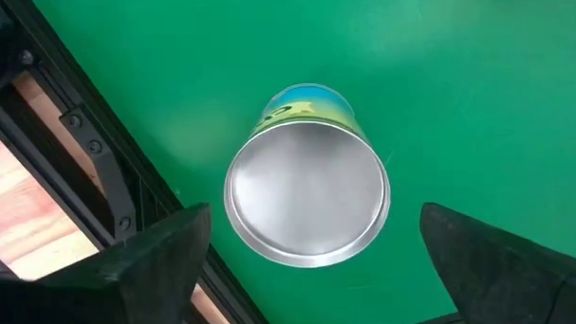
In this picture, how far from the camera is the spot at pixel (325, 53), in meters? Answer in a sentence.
From the viewpoint of this photo, the spot at pixel (325, 53) is 0.191 meters away.
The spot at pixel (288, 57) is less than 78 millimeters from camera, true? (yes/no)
no
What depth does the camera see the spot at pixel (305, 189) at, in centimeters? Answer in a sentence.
In this image, the depth of the spot at pixel (305, 189) is roughly 12.8 centimeters.
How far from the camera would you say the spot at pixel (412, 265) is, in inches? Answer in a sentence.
Relative to the camera, the spot at pixel (412, 265) sits at a depth of 9.8 inches.
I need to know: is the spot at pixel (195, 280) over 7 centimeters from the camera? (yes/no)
yes
